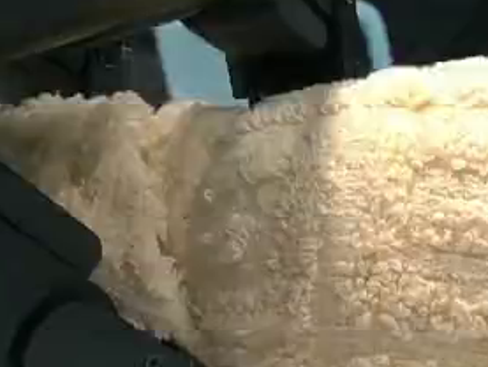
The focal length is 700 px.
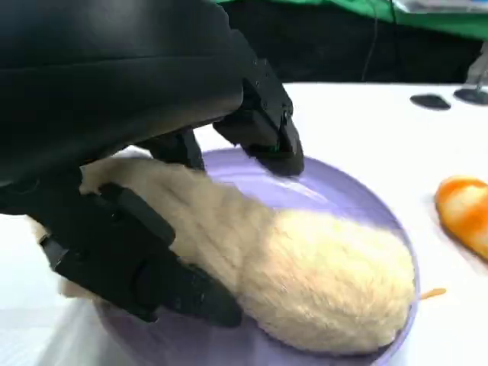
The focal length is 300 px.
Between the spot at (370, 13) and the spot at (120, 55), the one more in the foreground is the spot at (120, 55).
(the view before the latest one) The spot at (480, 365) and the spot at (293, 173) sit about 4 centimetres from each other.
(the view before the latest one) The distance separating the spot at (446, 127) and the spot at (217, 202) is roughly 4 centimetres.
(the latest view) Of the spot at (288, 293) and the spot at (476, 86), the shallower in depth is the spot at (288, 293).
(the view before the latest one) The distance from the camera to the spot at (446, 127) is 11 centimetres.
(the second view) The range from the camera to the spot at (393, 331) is 13 centimetres.
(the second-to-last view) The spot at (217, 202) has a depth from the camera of 11 centimetres.
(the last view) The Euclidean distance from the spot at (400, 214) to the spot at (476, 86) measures 41 centimetres.
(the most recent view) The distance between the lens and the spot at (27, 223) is 22 centimetres.
